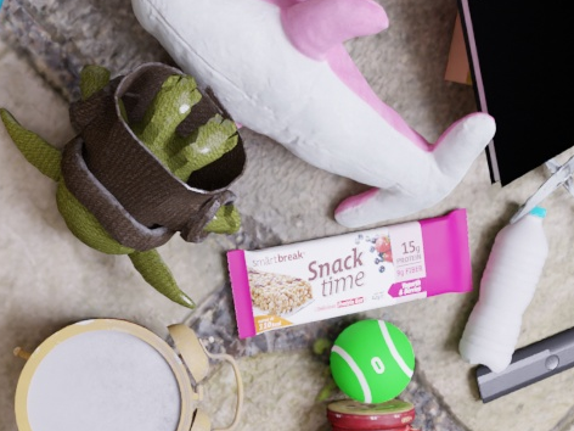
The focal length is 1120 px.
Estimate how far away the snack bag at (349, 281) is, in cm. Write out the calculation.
Edges: (232, 295), (470, 251)
True size ≈ 18.8 cm
Size in the image = √((470 − 232)² + (295 − 251)²) = 242 px
Distance from the camera = focal length × true size ÷ size in the image = 1120 × 18.8 ÷ 242 = 87.0 cm
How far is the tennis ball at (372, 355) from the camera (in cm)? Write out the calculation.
Edges: (329, 361), (416, 361)
True size ≈ 6.7 cm
Size in the image = 416 − 329 = 87 px
Distance from the camera = focal length × true size ÷ size in the image = 1120 × 6.7 ÷ 87 = 86.3 cm
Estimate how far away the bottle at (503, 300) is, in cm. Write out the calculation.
Edges: (536, 207), (480, 365)
True size ≈ 13.6 cm
Size in the image = √((536 − 480)² + (365 − 207)²) = 168 px
Distance from the camera = focal length × true size ÷ size in the image = 1120 × 13.6 ÷ 168 = 90.7 cm
